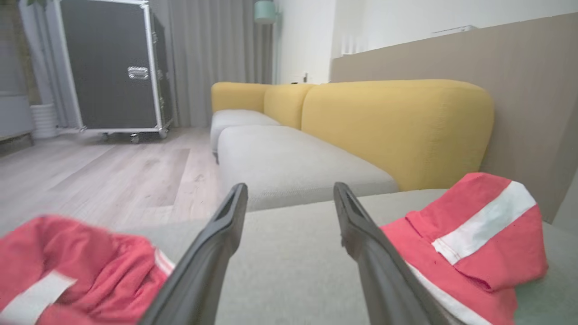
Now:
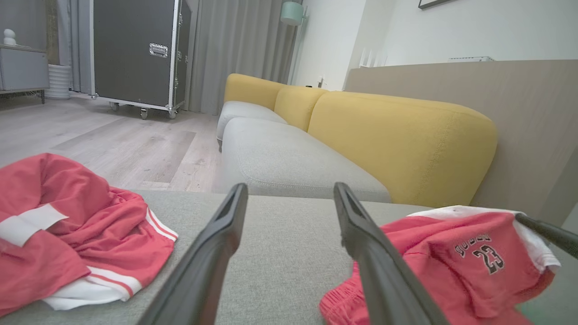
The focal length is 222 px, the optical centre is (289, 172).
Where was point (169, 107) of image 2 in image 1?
[158, 128]
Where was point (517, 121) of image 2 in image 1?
[511, 86]
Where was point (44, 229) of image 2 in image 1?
[53, 303]
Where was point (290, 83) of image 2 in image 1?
[275, 83]
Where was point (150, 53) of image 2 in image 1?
[130, 77]
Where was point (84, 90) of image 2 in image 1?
[72, 125]
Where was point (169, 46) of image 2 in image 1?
[148, 67]
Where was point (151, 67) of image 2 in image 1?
[134, 91]
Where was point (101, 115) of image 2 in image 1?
[93, 147]
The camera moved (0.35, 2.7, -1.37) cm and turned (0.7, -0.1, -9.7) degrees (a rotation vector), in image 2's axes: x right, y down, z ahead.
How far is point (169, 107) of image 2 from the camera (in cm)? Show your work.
In image 1: (158, 128)
Lens distortion: small
Corrected for the turn = (158, 128) rotated by (-0.7, 0.1, 9.7) degrees = (168, 110)
Disparity in y = 110 - 107 = 3 px, too small to triangulate
Depth by eye ~ 225.9 cm
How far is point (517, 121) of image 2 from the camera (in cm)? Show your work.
In image 1: (511, 86)
Lens distortion: too large to triangulate
Depth by eye ~ 75.2 cm
